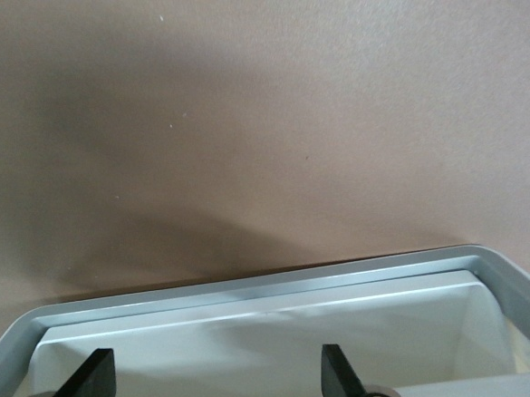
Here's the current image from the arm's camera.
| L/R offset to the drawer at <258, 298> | right 2 centimeters |
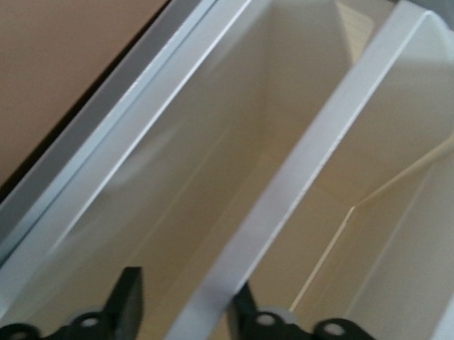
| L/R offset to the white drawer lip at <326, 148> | right 6 centimeters |
